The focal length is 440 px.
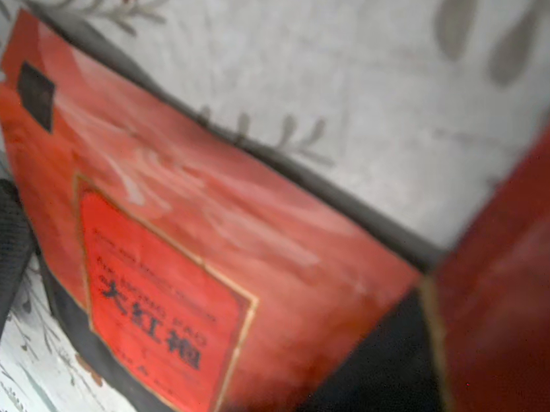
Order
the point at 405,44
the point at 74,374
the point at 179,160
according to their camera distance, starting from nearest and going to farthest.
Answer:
the point at 405,44
the point at 179,160
the point at 74,374

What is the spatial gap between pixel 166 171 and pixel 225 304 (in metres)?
0.022

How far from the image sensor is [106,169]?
0.247ft

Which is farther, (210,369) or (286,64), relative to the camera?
(210,369)

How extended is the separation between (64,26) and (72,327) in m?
0.081

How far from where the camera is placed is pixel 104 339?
0.106 m

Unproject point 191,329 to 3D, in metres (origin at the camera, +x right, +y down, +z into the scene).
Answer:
(-0.016, 0.021, 0.080)

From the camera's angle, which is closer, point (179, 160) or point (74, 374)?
point (179, 160)

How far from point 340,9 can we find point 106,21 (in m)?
0.038

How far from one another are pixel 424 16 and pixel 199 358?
0.217 ft

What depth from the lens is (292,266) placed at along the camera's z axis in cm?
6.1

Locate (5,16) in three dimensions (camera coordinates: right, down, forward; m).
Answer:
(-0.051, -0.033, 0.078)

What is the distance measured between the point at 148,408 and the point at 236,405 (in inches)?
1.68

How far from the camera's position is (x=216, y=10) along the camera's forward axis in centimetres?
5.3

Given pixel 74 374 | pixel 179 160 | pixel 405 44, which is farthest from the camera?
pixel 74 374

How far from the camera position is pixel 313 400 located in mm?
68

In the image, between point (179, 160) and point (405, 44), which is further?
point (179, 160)

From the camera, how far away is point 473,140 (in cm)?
4.4

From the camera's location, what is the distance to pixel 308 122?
5.3 cm

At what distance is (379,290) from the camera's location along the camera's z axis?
5.5cm

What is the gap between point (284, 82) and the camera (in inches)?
2.07

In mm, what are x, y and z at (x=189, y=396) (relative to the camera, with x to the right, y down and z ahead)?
(-19, 38, 92)
